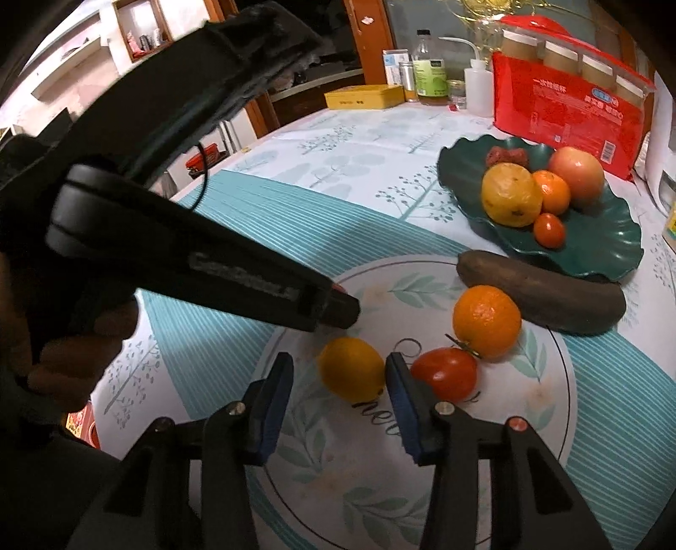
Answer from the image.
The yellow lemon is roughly 3.6 centimetres across.
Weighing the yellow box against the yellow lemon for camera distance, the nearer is the yellow lemon.
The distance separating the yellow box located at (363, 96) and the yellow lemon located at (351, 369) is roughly 60.4 centimetres.
